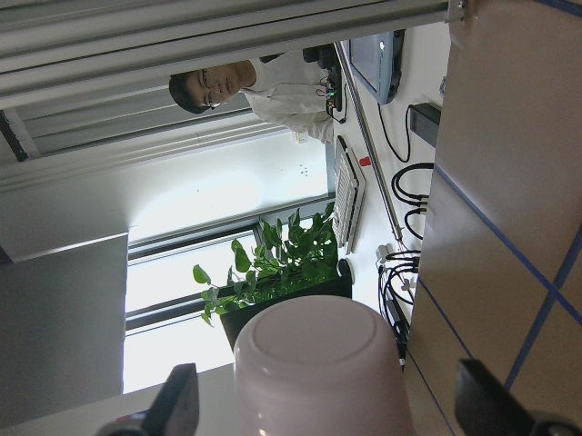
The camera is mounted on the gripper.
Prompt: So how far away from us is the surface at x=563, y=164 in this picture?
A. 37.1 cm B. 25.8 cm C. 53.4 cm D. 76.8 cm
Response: A

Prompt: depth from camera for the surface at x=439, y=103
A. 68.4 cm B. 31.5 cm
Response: A

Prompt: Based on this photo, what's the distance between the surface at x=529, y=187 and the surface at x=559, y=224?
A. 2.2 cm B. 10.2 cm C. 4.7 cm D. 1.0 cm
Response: C

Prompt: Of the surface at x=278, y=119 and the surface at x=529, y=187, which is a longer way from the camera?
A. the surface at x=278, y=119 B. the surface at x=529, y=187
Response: A

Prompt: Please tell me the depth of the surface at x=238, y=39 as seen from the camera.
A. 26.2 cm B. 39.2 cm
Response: B

